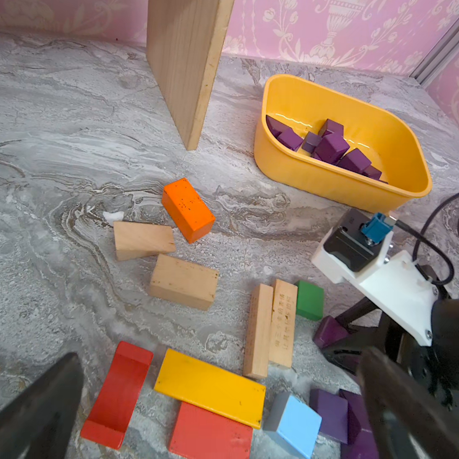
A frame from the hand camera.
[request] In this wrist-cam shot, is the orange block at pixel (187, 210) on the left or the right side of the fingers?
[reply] Left, as far as I can tell.
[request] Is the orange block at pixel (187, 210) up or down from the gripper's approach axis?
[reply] In the gripper's own frame, pointing straight at the orange block at pixel (187, 210) requires the gripper to move down.
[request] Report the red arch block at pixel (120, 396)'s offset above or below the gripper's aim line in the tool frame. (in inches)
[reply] In the gripper's own frame, the vertical correction needed to align with the red arch block at pixel (120, 396) is 5.2 inches down.
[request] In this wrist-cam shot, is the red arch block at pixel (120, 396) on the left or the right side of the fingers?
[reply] Left, as far as I can tell.
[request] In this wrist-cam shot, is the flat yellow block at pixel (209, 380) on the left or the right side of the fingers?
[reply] Left, as far as I can tell.
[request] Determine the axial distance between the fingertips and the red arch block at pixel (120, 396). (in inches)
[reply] I'd say 2.6 inches.
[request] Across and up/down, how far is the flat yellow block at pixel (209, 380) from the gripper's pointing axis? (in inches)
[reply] The sideways and vertical offset from the gripper's axis to the flat yellow block at pixel (209, 380) is 0.4 inches to the left and 5.5 inches down.
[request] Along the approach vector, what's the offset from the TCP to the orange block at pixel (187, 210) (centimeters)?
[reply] The orange block at pixel (187, 210) is 20.1 centimeters ahead.
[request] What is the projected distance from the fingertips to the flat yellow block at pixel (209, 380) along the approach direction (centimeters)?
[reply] Looks like 8.4 centimeters.
